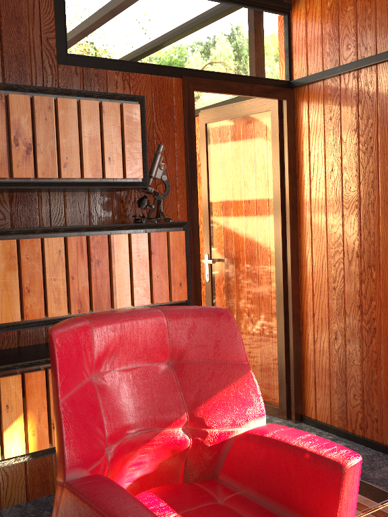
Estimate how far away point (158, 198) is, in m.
2.62
